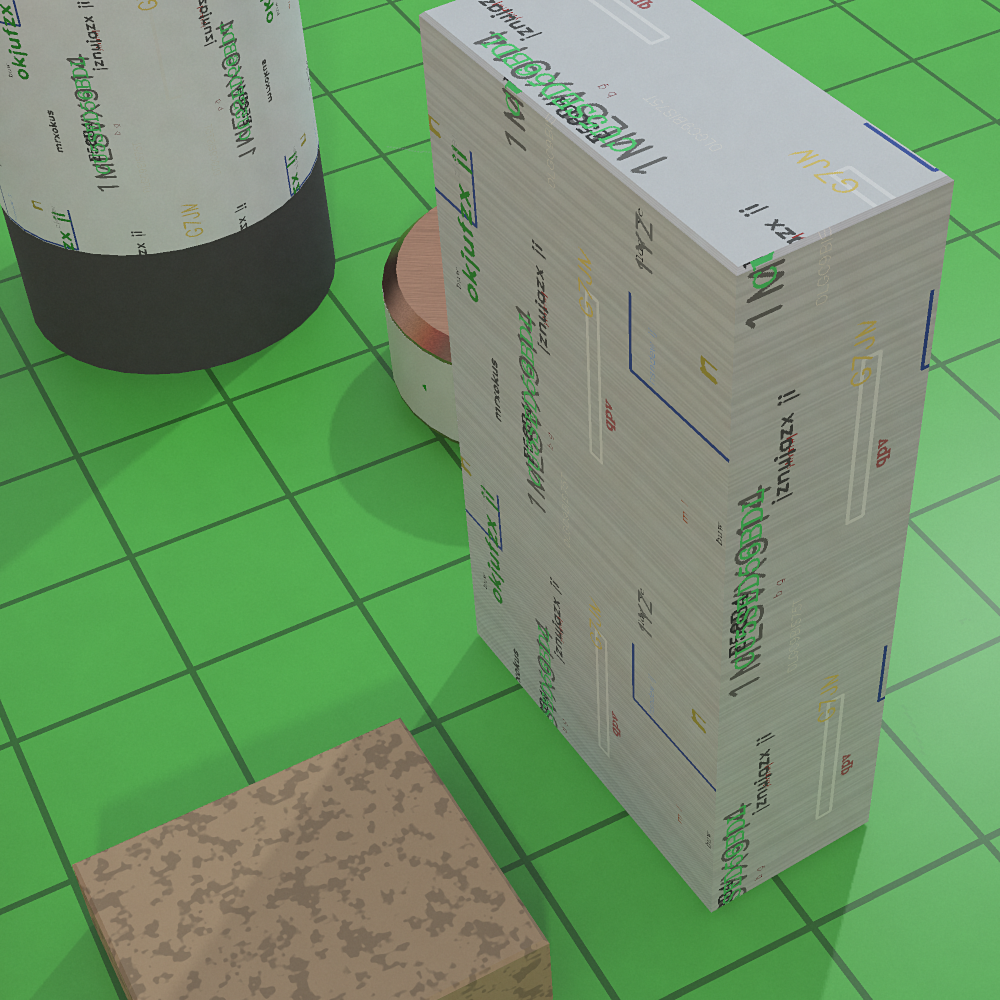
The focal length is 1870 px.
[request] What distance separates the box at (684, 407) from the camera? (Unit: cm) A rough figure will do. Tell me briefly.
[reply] Close to 30 cm.
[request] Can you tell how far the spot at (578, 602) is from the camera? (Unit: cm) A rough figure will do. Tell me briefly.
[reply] Estimated at 37 cm.
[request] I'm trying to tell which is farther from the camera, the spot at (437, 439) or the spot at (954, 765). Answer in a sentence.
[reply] That would be the spot at (437, 439).
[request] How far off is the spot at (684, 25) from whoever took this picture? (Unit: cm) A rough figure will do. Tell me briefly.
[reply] Roughly 31 cm.
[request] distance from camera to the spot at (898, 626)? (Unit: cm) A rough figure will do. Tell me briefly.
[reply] About 43 cm from the camera.
